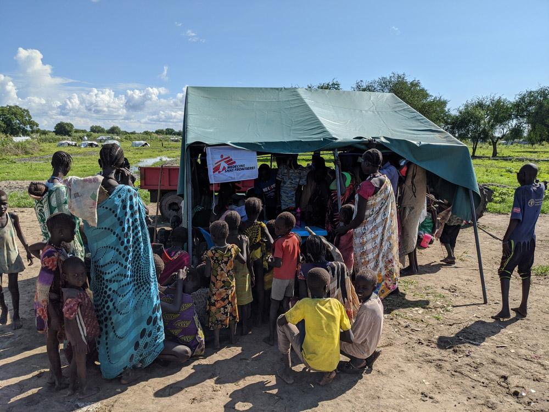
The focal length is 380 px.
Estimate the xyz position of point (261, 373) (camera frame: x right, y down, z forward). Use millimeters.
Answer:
(-126, 1632, 3693)

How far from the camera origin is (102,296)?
3.28 m

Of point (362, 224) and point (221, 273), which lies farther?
point (362, 224)

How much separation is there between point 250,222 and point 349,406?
2.23 m

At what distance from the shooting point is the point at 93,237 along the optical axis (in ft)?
10.3

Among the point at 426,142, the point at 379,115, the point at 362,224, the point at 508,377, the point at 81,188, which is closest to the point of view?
the point at 81,188

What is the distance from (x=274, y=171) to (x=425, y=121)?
290cm

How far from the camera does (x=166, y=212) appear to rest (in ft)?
34.0

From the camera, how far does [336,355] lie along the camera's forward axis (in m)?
3.37

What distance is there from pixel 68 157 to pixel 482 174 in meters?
21.0

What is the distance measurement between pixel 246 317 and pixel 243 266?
2.12 ft

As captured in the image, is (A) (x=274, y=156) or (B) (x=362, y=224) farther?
(A) (x=274, y=156)

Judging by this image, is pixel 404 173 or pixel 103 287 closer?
pixel 103 287

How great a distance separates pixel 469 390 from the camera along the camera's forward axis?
3.46m

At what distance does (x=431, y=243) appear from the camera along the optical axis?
7449 mm

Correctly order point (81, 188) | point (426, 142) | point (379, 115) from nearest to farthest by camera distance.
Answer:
point (81, 188) → point (426, 142) → point (379, 115)

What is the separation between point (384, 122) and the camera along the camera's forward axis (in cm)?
663

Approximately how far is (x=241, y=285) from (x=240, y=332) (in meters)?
0.60

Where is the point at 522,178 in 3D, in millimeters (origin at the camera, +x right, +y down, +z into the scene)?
(3051, -341, 4648)

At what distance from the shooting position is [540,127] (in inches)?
1719

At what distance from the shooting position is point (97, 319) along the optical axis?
10.9ft

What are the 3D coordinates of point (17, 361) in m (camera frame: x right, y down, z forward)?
(-2.61, 1.57, 3.84)

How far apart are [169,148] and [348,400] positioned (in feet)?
174
